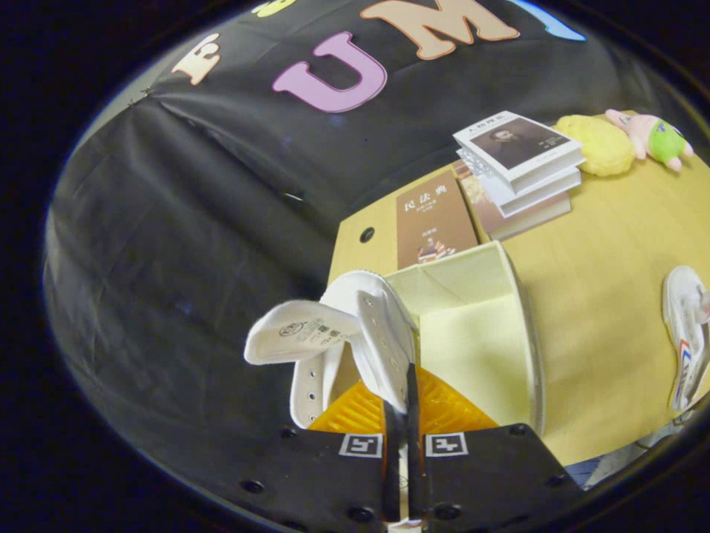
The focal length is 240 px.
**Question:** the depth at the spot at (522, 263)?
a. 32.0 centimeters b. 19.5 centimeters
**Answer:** a. 32.0 centimeters

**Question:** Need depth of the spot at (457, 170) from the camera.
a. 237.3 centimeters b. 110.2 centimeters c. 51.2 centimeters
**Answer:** c. 51.2 centimeters

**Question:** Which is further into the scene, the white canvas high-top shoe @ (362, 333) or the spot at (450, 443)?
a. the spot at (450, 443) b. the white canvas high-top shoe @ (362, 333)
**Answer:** b. the white canvas high-top shoe @ (362, 333)

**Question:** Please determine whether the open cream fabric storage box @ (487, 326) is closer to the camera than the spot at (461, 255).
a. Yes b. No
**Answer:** b. No

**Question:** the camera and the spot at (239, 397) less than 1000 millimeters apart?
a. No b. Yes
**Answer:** b. Yes

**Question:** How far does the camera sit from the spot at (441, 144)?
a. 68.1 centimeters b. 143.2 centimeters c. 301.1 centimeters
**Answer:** a. 68.1 centimeters

